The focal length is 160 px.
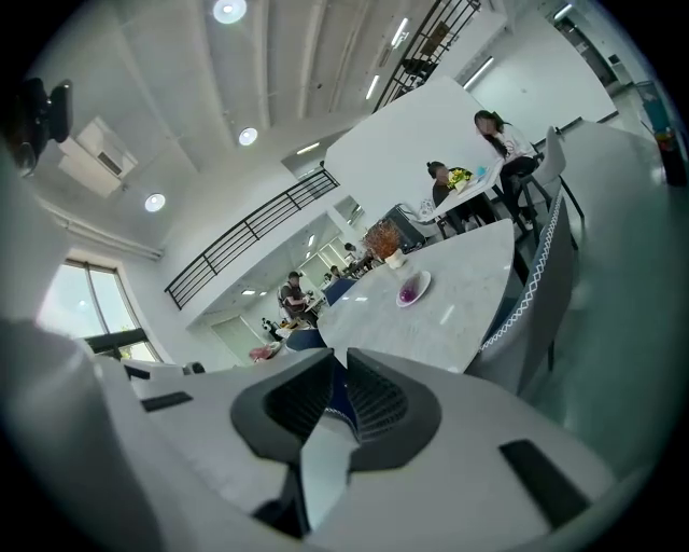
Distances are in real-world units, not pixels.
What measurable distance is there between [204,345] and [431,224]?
5.816 meters

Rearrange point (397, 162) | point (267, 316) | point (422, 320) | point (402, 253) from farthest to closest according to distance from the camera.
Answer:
1. point (267, 316)
2. point (397, 162)
3. point (402, 253)
4. point (422, 320)

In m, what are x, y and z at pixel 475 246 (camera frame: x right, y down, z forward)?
(0.416, -0.082, 0.427)

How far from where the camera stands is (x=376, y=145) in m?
2.879

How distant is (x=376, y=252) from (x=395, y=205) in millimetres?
3060

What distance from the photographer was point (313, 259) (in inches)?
287.05

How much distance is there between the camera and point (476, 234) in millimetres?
470

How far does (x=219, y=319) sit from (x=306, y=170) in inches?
259.79

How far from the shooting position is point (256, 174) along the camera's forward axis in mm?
4182

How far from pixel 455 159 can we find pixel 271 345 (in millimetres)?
7966

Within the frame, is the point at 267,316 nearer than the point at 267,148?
No

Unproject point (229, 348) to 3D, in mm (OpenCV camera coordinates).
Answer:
(-3782, 2544, 4482)

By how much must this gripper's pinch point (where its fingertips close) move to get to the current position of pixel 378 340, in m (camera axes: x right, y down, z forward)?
(0.107, 0.139, 0.330)

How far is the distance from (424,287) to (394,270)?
0.398 meters

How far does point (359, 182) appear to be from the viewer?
405.9 centimetres

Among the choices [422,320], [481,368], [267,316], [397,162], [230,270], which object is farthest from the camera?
[267,316]

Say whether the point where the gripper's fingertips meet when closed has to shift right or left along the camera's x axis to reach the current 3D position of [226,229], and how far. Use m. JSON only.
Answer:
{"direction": "left", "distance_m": 3.221}

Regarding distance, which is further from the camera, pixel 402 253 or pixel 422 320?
pixel 402 253

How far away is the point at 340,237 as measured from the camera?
7.643 m

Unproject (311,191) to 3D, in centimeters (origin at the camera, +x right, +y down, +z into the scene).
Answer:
(-98.0, -250.6, 467.3)

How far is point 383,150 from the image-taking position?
2.855 metres

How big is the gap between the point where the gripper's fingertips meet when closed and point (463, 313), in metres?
0.306

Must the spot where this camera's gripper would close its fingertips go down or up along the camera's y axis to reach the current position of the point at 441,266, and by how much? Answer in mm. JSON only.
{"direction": "up", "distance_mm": 72}

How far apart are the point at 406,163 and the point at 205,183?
219.28 inches

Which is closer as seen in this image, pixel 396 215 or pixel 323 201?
pixel 396 215

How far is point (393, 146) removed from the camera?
2.631m

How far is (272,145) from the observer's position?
14.240 ft
